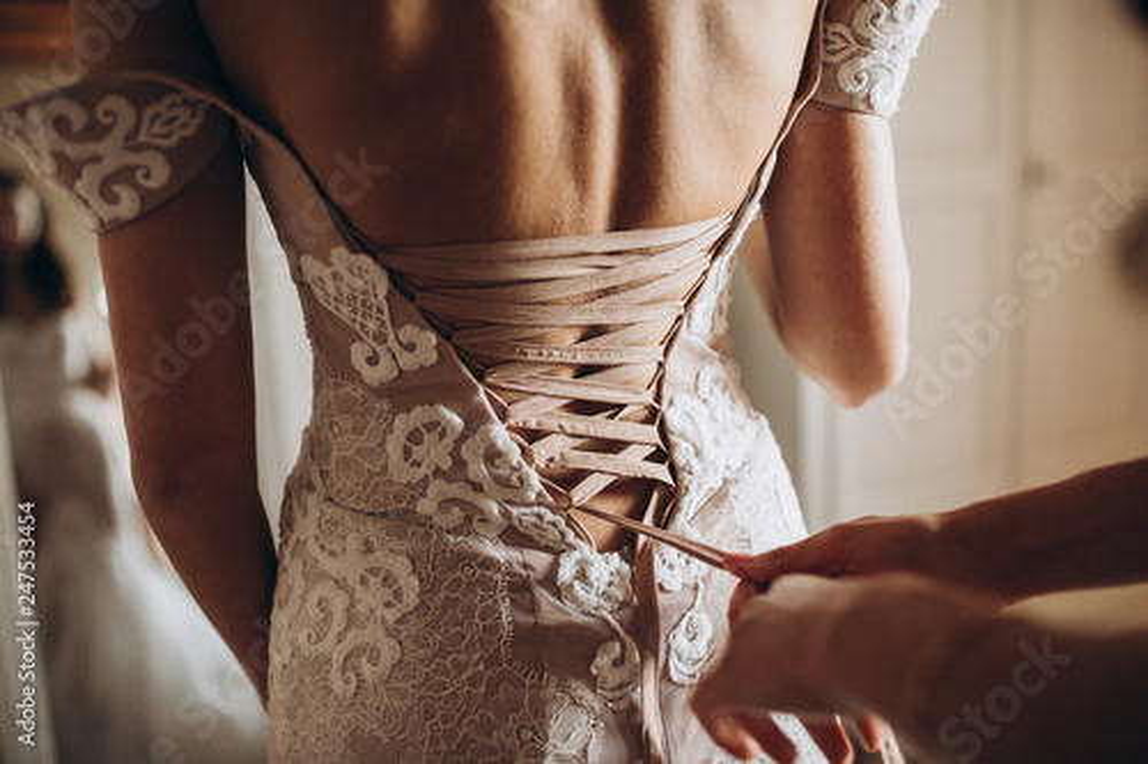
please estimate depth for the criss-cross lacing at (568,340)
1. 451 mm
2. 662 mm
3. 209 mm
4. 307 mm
2. 662 mm

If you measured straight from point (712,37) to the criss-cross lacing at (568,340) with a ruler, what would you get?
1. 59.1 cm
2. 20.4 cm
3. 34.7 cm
2. 20.4 cm

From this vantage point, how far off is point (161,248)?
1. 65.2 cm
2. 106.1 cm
1. 65.2 cm

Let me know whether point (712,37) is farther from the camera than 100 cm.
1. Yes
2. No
2. No

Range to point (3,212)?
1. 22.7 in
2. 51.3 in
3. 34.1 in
3. 34.1 in

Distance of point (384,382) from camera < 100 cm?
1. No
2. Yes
2. Yes

